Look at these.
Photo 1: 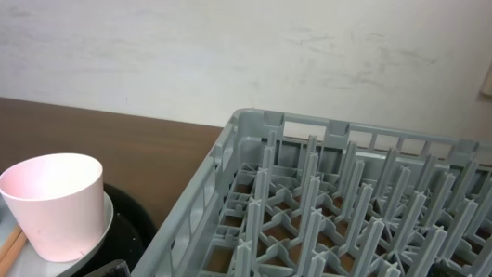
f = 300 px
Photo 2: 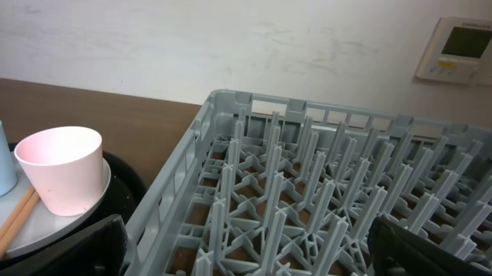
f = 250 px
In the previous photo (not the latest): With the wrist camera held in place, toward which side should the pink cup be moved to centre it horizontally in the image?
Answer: right
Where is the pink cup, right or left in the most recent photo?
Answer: left
